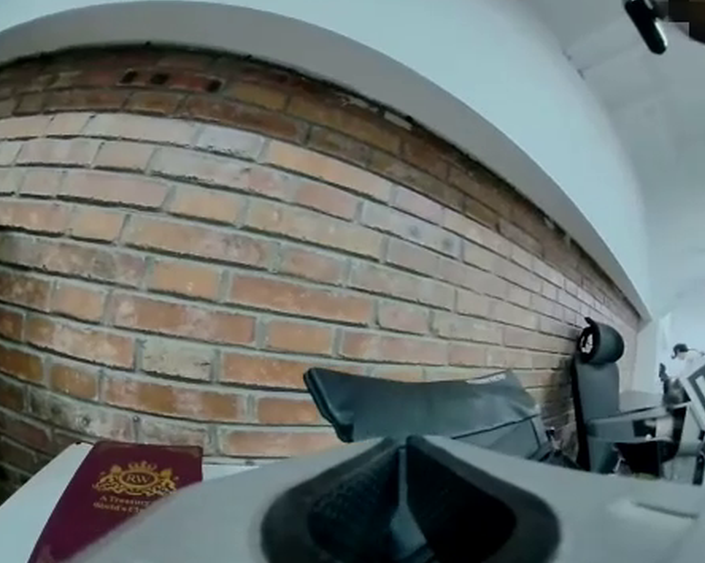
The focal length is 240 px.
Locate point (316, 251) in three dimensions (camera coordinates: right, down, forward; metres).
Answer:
(-0.058, -0.049, 0.398)

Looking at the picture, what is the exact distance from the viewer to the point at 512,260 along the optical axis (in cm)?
55.9

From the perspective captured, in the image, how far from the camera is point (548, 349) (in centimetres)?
59.0

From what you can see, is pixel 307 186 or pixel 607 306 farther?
pixel 607 306

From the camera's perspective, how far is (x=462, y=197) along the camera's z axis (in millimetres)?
521

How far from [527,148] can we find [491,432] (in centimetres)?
57.8

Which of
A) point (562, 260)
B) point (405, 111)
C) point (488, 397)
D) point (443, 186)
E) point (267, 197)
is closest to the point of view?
point (488, 397)

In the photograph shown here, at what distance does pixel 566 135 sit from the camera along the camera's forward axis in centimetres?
51.6

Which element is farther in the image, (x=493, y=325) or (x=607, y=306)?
(x=607, y=306)

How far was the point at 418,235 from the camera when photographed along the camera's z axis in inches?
18.33

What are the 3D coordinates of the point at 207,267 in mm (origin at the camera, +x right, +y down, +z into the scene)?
(-213, -26, 343)

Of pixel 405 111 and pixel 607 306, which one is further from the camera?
pixel 607 306

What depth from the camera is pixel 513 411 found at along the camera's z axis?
0.203m

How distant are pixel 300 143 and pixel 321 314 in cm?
30.0

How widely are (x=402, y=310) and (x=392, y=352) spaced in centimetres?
8.2

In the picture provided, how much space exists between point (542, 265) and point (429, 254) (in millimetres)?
458

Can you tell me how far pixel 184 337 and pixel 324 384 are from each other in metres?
0.289

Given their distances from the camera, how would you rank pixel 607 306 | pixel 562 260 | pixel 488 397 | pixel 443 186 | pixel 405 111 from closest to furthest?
pixel 488 397 → pixel 405 111 → pixel 443 186 → pixel 562 260 → pixel 607 306

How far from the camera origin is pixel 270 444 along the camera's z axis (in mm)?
326

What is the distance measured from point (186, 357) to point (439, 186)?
0.561m

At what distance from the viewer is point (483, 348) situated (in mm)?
490

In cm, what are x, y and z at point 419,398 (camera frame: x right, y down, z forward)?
(5.1, 9.3, 16.9)

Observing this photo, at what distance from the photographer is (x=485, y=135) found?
0.424m
